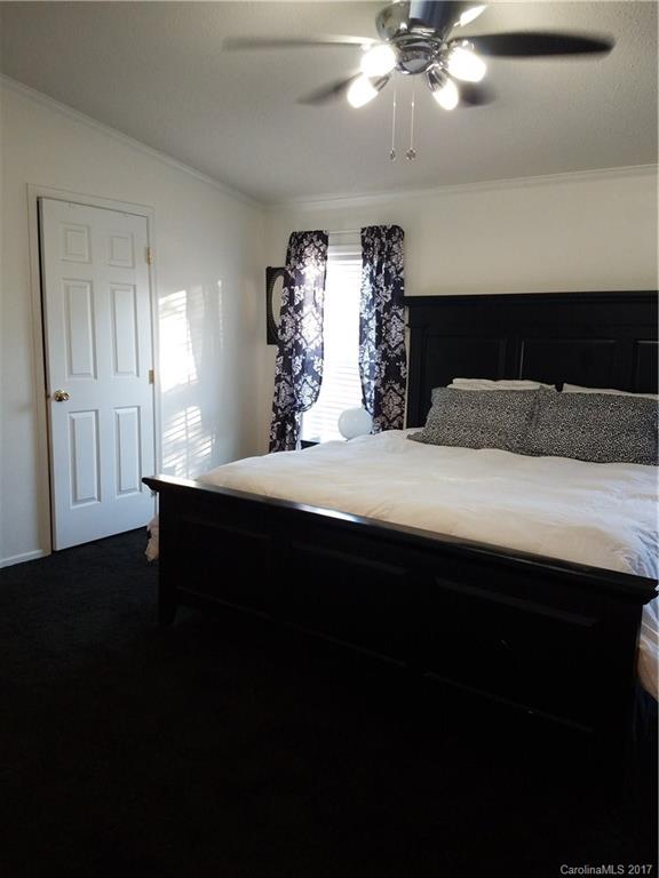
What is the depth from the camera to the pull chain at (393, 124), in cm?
230.8
